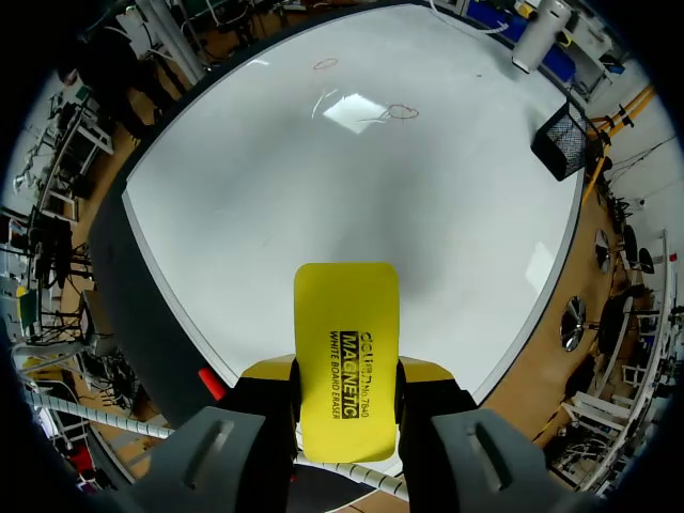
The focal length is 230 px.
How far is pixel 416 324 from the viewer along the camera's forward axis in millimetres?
190

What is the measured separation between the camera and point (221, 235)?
20.8 cm

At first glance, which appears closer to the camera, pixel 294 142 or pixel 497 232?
pixel 497 232

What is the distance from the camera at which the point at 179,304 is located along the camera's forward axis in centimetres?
20.0

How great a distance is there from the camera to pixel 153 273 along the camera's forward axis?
0.206 metres

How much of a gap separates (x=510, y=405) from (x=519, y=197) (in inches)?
10.09

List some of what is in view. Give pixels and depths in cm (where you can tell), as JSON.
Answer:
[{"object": "yellow eraser", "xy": [345, 321], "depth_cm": 9.8}, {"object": "black mesh basket", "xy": [564, 133]}, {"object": "whiteboard", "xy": [268, 202], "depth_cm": 21.1}, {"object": "grey probe", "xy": [531, 43]}]

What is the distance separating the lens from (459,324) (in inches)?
7.43

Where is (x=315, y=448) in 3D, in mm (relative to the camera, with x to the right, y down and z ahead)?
(-16, 93, 83)

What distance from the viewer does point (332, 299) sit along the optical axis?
10.0cm

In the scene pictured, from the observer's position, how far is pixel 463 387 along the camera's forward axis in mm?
179

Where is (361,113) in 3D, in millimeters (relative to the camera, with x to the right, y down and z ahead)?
(17, -173, 223)

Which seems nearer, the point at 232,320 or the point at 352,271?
the point at 352,271

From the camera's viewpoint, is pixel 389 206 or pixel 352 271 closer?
pixel 352 271

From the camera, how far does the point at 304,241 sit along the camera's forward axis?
0.204 metres

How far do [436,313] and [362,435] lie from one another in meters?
0.134

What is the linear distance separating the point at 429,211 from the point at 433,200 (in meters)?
0.013
